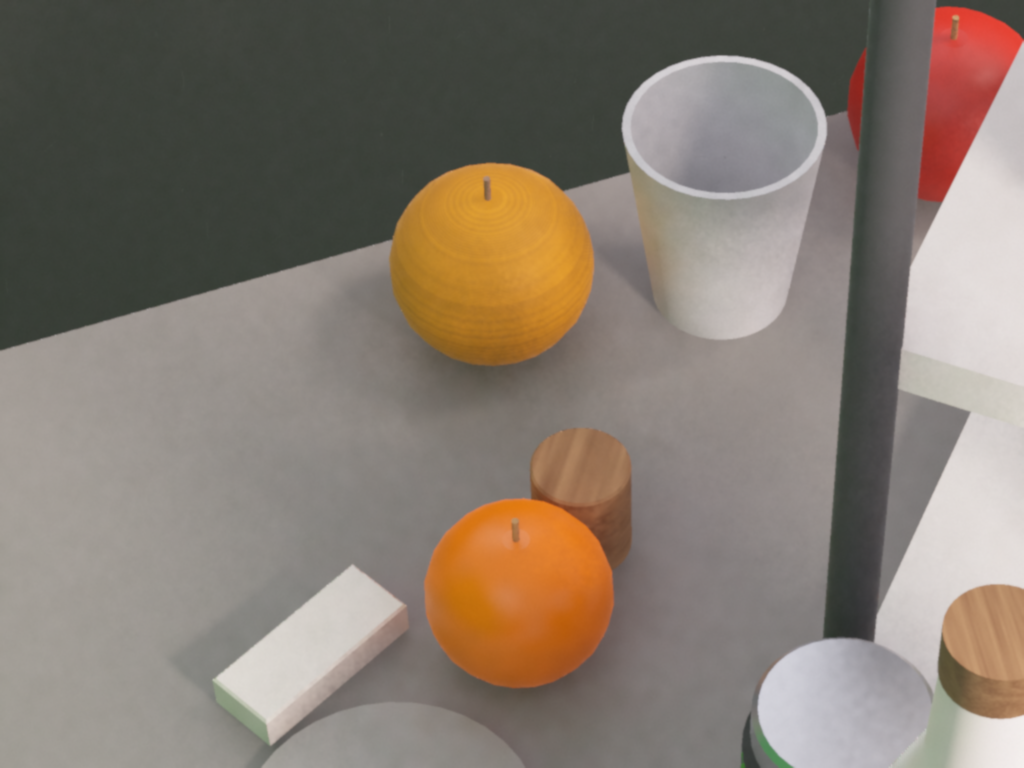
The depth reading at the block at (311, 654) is 1025 mm.
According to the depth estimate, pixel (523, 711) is 1025 mm from the camera.
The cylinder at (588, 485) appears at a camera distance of 1033 mm.
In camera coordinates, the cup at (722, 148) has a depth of 1131 mm.
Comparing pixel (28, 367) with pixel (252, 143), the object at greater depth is pixel (252, 143).
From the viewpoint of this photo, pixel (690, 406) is 1111 mm away.
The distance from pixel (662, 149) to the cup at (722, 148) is 26 mm.
